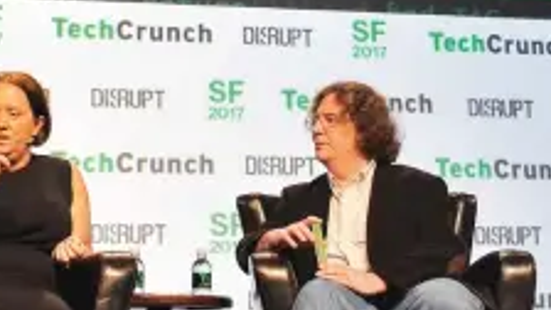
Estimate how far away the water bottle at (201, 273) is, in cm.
377.3
